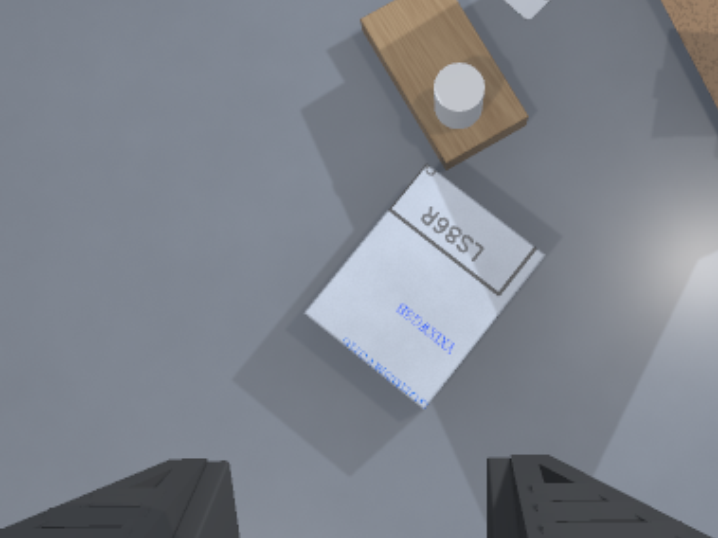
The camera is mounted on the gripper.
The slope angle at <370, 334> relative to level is 0 degrees.
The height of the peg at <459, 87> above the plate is 2.4 cm.
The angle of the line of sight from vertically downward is 11 degrees.
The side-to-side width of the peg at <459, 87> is 2.3 cm.
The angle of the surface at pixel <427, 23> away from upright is 90 degrees.
